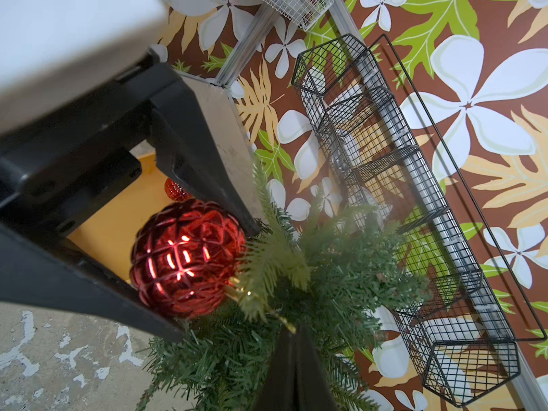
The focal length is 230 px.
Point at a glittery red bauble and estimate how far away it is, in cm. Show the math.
Pixel: (188, 246)
Opposite edges: (136, 238), (232, 274)
Apparent span = sqrt((232 - 136)^2 + (274 - 238)^2) = 103 px
Actual span: about 4.4 cm
Depth = focal length * actual span / apparent span = 230 * 4.4 / 103 = 9.8 cm
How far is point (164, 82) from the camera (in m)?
0.098
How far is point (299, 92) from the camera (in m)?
0.615
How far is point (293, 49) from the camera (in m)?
0.619
